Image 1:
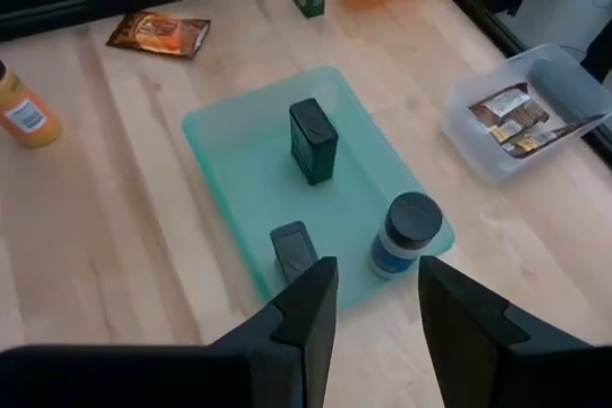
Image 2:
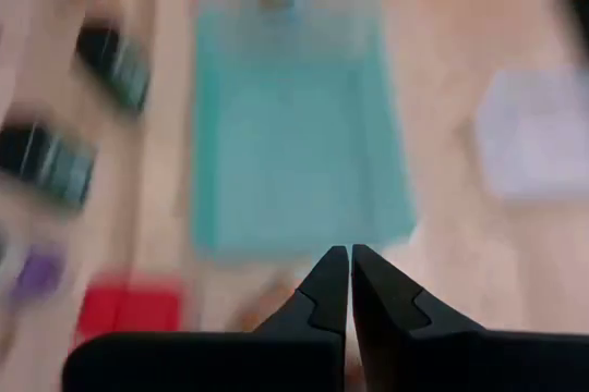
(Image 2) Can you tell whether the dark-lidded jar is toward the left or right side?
Left.
